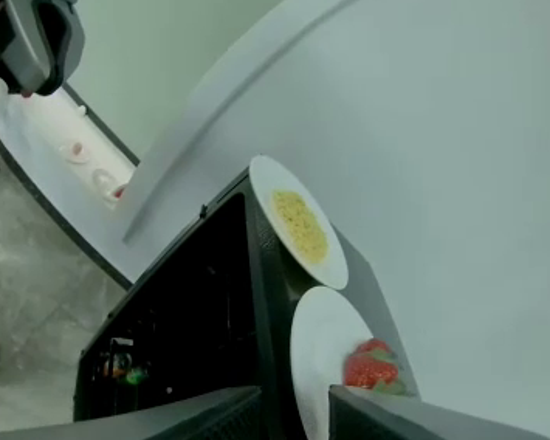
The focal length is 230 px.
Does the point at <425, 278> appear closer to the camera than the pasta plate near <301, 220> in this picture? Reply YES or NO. NO
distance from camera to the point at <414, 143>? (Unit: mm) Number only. 586
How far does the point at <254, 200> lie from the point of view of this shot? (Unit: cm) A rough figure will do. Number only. 24
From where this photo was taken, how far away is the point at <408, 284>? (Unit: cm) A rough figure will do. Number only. 75
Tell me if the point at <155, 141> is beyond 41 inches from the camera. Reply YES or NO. NO
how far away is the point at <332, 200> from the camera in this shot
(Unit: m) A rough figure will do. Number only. 0.69
